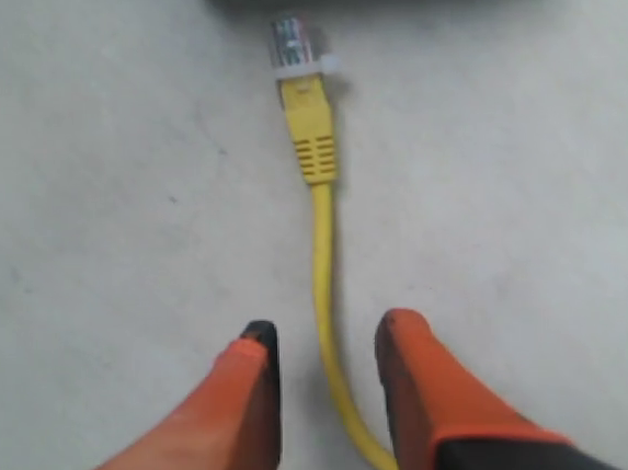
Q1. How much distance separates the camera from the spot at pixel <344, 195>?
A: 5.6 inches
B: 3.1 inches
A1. A

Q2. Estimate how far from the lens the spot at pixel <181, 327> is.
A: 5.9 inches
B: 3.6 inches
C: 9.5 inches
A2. A

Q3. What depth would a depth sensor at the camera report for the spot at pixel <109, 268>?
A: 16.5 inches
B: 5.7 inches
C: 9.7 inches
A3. B

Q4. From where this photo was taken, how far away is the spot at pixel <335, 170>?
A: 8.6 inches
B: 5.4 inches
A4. B

